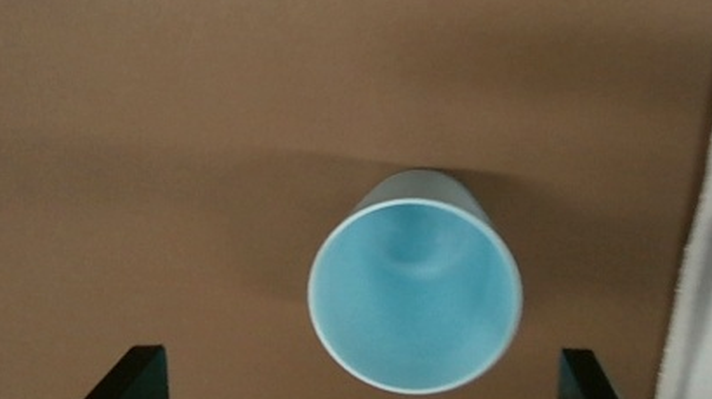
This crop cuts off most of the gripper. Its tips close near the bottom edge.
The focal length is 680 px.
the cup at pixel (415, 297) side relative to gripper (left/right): Right
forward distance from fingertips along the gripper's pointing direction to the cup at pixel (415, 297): 0.15 metres
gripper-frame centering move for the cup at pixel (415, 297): 0.02 metres to the right, 0.03 metres down
